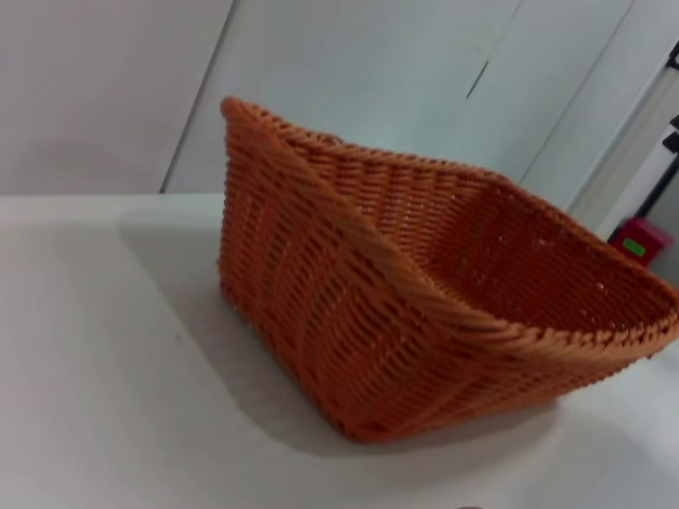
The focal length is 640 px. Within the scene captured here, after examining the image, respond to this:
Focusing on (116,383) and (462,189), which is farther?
(462,189)

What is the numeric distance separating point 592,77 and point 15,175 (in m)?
0.865

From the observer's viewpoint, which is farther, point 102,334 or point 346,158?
point 346,158

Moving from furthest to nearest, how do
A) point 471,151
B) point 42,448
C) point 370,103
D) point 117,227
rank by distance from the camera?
point 471,151, point 370,103, point 117,227, point 42,448

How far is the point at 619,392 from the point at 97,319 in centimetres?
38.8

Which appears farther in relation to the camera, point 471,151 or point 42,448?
point 471,151

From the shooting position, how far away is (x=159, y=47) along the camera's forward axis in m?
0.354

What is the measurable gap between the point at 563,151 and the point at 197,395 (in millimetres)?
939

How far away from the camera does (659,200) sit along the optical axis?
8.085 ft

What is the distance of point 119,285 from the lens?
31.8 cm

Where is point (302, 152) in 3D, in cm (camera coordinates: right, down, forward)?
(-1.7, -6.0, 36.5)

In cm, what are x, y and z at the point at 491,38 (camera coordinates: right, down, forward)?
(15.8, -21.7, 64.6)

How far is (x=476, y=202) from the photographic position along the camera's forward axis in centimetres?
48.6

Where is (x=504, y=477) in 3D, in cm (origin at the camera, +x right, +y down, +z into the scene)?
(8.6, 11.0, 32.4)

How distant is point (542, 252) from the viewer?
0.464 m

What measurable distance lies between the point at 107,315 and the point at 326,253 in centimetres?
10.6

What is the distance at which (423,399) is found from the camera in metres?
0.265

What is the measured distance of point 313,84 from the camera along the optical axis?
47.5 centimetres

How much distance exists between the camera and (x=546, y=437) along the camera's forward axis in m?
0.380

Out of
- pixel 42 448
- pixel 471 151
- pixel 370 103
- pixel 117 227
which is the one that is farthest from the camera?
pixel 471 151

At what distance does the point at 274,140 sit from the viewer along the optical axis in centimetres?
28.4

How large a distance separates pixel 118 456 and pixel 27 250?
0.129 m

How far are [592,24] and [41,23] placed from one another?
74.0 centimetres
